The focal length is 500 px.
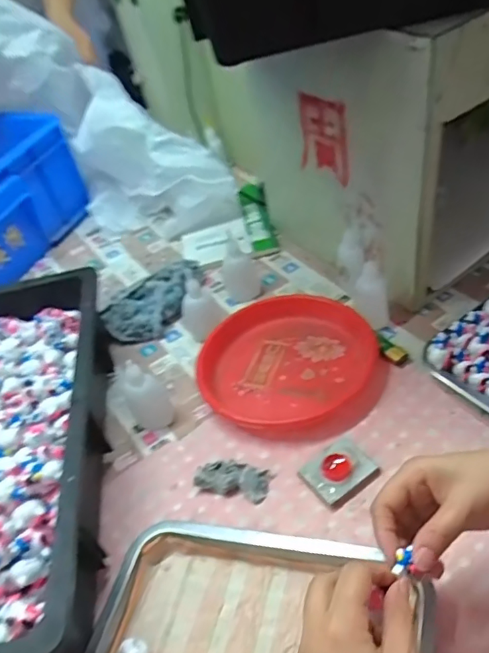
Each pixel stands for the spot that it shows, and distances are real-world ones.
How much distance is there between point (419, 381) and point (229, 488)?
23.0cm

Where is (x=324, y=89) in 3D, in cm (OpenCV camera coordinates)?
(8.3, -23.0, 54.8)

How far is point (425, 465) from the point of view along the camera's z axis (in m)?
0.316

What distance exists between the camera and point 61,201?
895 mm

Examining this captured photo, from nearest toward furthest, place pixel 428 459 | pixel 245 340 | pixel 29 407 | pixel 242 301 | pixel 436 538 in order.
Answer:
pixel 436 538 → pixel 428 459 → pixel 29 407 → pixel 245 340 → pixel 242 301

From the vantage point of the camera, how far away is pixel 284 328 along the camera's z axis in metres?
0.606

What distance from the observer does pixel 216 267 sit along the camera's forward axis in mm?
717

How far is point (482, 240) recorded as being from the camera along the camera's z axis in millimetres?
782

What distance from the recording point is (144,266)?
78.0 cm

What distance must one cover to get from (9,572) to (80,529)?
0.228 feet

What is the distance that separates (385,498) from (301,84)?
433 mm

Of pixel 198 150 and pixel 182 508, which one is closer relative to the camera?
pixel 182 508

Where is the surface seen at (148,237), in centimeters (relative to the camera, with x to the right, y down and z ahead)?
(-14.4, -12.8, 83.1)

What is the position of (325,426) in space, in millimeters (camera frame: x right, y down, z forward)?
(83, 102, 496)

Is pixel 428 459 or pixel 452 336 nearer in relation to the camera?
pixel 428 459

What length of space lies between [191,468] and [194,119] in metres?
0.638

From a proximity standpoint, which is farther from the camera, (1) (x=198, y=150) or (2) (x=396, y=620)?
(1) (x=198, y=150)

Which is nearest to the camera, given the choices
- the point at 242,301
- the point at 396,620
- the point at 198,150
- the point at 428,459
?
the point at 396,620

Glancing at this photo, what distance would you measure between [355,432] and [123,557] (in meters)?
0.247

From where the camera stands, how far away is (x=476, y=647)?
0.323 m

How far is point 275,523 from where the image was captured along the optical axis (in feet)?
1.432

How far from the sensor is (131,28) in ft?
2.852

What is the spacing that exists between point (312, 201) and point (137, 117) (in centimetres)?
29.6
